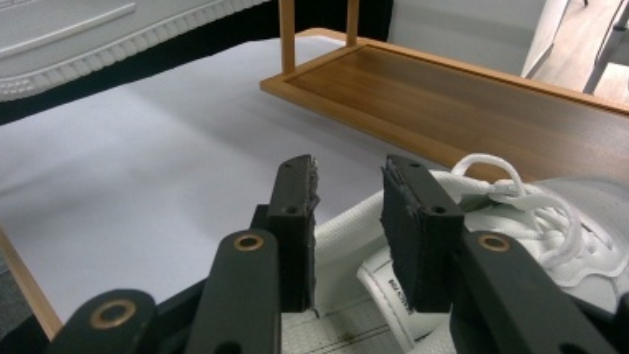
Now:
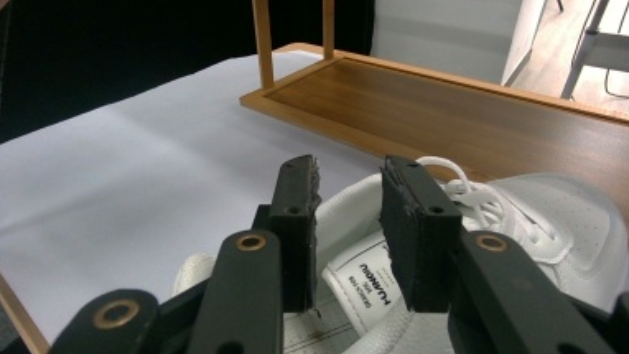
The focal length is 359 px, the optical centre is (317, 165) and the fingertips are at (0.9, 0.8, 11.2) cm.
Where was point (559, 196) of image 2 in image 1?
[610, 202]
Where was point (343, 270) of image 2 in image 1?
[382, 272]
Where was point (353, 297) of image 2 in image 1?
[393, 301]
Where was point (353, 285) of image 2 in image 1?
[393, 289]
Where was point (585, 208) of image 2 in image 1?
out of view
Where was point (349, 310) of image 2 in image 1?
[388, 314]
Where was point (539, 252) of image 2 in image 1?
[597, 264]
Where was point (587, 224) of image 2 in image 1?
out of view
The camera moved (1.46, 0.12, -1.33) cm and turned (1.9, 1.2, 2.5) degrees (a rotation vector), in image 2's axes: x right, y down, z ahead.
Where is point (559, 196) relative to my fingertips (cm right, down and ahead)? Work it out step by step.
In image 1: (610, 202)
Lens distortion: small
Corrected for the turn = (610, 202) rotated by (-1.9, -1.2, -2.5) degrees = (600, 201)
Parallax in x = 600 - 559 = 41 px
Pixels from centre = 600 - 317 = 283 px
Depth = (focal length * move right - pixels from centre * move ahead) / parallax = (359 * 1.46 - 283 * (-1.33)) / 41 = (524.14 - (-376.39)) / 41 = 900.53 / 41 = 22.0 cm
Right of the camera ~ 15.0 cm
Down from the camera ~ 1.9 cm
Offset = (right, down, depth) - fingertips = (15.0, 1.9, 22.0) - (0.9, 0.8, 11.2) = (14.1, 1.1, 10.8) cm
Is that point where the fingertips would close? no
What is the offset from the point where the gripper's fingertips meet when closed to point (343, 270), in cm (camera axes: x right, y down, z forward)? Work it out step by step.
In image 1: (382, 272)
Lens distortion: small
Corrected for the turn = (382, 272) rotated by (-1.9, -1.2, -2.5) degrees = (380, 282)
Parallax in x = 380 - 343 = 37 px
Pixels from centre = 380 - 317 = 63 px
Depth = (focal length * move right - pixels from centre * move ahead) / parallax = (359 * 1.46 - 63 * (-1.33)) / 37 = (524.14 - (-83.79)) / 37 = 607.93 / 37 = 16.4 cm
Right of the camera = (x - centre x) * depth / focal length = (343 - 317) * 16.4 / 359 = 1.2 cm
Down from the camera = (y - centre y) * depth / focal length = (270 - 165) * 16.4 / 359 = 4.8 cm
Offset = (right, down, depth) - fingertips = (1.2, 4.8, 16.4) - (0.9, 0.8, 11.2) = (0.3, 4.0, 5.2) cm
Is that point where the fingertips would close? no
